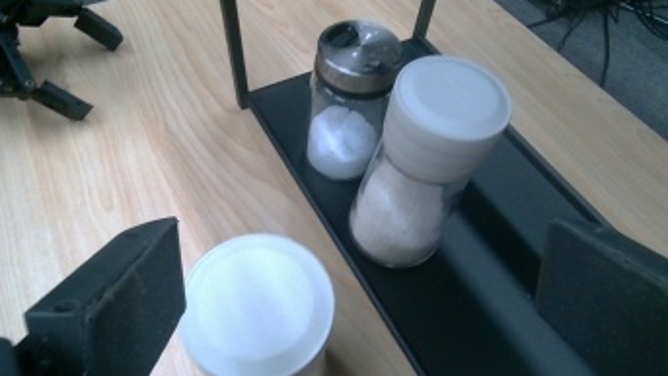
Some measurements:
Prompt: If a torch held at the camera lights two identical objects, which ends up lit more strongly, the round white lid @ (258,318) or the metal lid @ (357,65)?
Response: The round white lid

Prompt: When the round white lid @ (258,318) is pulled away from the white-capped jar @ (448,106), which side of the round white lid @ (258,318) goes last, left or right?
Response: Right

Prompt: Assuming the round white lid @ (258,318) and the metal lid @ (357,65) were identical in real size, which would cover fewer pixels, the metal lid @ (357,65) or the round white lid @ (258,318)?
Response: The metal lid

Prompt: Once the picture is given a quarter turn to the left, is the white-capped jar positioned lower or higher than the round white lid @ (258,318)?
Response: Higher

